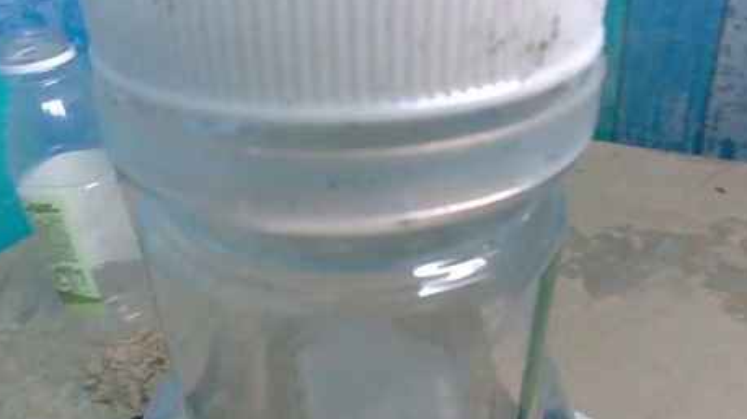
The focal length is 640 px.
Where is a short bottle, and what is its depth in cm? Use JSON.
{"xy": [75, 206], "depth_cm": 36.5}
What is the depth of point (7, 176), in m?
0.553
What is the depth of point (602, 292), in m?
0.422
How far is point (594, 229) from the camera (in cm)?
48.7
